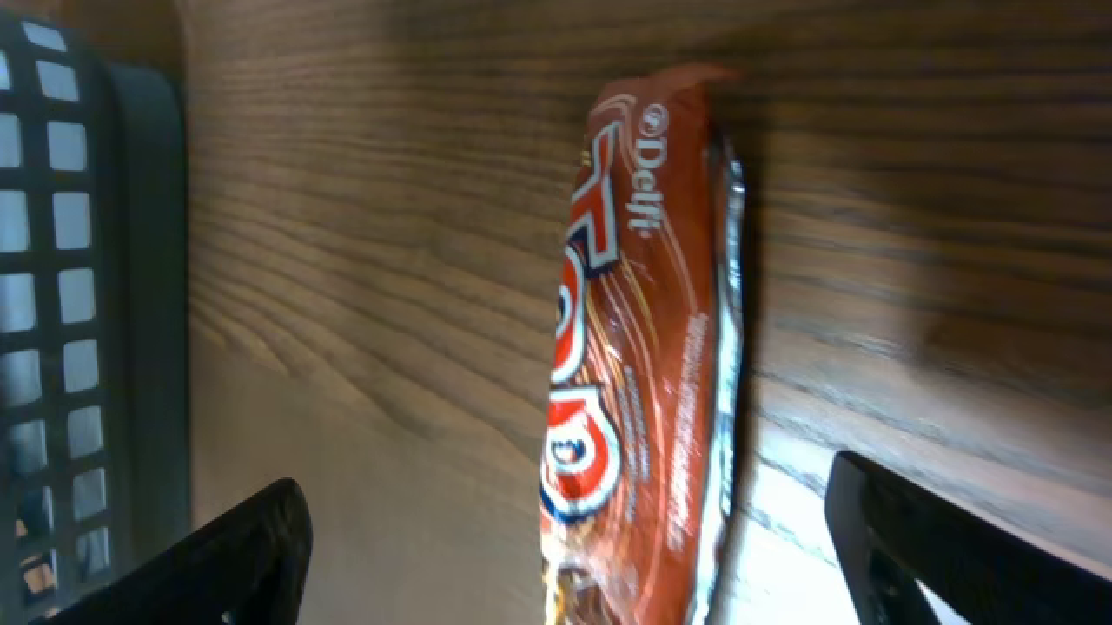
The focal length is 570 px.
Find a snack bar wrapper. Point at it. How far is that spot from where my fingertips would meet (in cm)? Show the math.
Where the fingertips would meet: pixel (549, 516), depth ≈ 9.5 cm
Snack bar wrapper: pixel (647, 363), depth ≈ 12.2 cm
Ahead = object depth − fingertip depth = 12.2 − 9.5 = 2.7 cm
Right of the fingertips ≈ 2.1 cm
Down from the fingertips ≈ -2.3 cm
Distance = √(ahead² + right² + down²) = √(2.7² + 2.1² + (-2.3)²) = 4.1 cm
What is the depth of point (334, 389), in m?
0.242
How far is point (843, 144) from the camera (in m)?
0.119
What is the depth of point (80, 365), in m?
0.273
